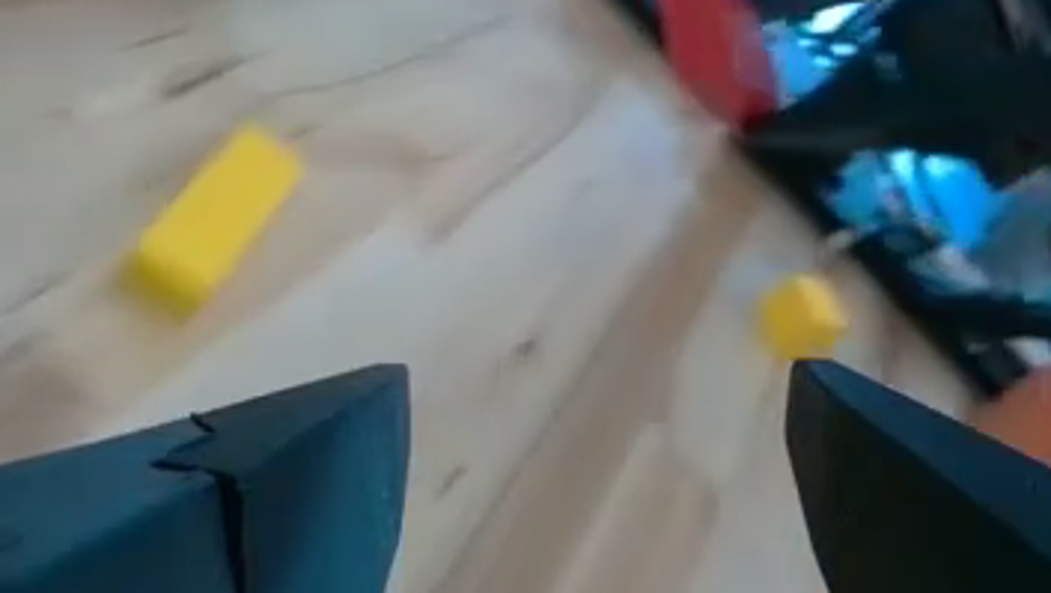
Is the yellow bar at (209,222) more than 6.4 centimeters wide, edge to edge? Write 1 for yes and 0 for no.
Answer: 0
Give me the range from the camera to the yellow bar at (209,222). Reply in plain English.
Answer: Looks like 29 centimeters.
